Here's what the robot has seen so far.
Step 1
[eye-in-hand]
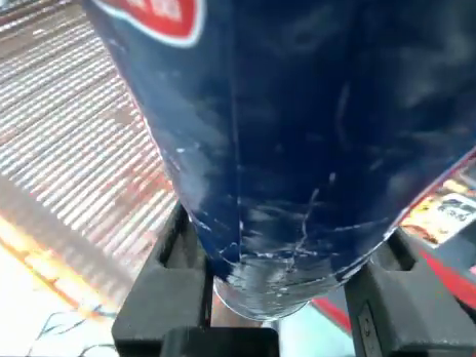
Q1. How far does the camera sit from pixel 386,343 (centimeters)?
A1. That's 7.2 centimeters.

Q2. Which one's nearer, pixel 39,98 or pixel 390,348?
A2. Pixel 390,348 is closer.

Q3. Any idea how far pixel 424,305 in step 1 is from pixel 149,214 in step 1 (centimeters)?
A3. Around 33.2 centimeters.

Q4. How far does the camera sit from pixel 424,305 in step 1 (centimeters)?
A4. It's about 7.4 centimeters away.

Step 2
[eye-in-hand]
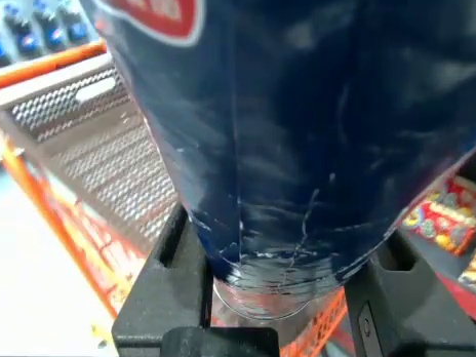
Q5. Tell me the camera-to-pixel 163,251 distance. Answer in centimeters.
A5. 8.5 centimeters, roughly.

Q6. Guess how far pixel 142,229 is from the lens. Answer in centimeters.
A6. Roughly 42.8 centimeters.

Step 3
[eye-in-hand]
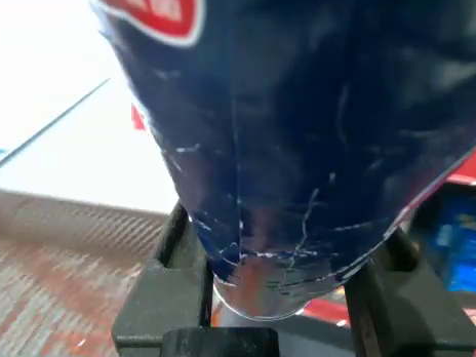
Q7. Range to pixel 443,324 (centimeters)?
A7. About 6.9 centimeters.

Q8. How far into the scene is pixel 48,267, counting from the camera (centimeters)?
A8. About 43.6 centimeters.

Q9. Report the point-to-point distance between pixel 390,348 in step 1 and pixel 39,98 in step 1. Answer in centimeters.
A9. roughly 47.0 centimeters

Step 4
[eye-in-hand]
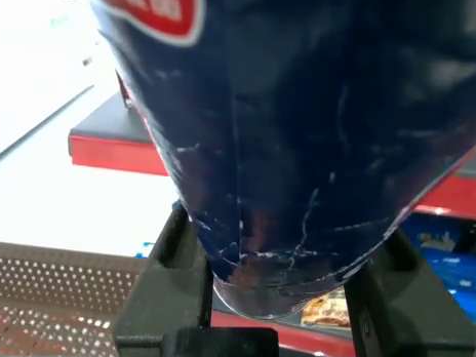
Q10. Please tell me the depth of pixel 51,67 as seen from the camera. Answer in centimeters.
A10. Looks like 196.4 centimeters.

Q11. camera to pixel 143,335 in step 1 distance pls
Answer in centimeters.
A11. 6.9 centimeters, roughly.

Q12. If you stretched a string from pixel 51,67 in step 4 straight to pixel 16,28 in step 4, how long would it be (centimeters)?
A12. The distance is about 23.7 centimeters.

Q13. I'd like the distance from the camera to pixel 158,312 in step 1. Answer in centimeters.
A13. Around 7.4 centimeters.

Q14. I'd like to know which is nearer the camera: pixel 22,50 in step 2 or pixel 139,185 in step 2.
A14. Pixel 139,185 in step 2, I think.

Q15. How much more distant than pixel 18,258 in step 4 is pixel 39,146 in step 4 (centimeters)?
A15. Pixel 39,146 in step 4 sits 137.9 centimeters further back.

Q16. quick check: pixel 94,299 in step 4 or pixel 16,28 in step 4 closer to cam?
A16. Pretty sure it's pixel 94,299 in step 4.

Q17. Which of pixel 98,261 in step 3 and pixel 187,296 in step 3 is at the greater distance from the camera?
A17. The more distant is pixel 98,261 in step 3.

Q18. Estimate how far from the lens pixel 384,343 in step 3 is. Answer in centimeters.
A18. Maybe 7.1 centimeters.

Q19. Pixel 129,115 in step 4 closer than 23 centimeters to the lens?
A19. no

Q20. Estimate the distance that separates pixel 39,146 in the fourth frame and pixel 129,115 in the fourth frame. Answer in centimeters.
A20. The distance is about 151.6 centimeters.

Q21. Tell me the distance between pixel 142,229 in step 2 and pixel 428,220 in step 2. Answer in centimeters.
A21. I'd say 62.8 centimeters.

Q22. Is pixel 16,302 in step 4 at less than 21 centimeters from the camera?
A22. no

